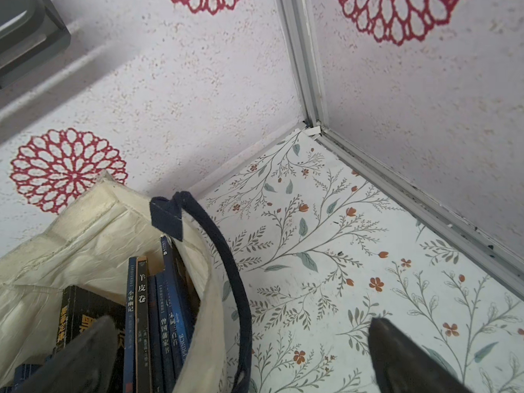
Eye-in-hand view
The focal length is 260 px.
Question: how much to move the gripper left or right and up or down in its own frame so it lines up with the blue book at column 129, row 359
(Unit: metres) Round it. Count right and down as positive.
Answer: [-0.11, 0.16]

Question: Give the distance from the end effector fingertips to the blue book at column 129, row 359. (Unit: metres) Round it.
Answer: 0.21

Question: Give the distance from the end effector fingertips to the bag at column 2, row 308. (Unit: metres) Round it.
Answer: 0.30

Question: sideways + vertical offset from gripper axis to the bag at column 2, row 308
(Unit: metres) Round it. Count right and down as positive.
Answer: [-0.24, 0.13]

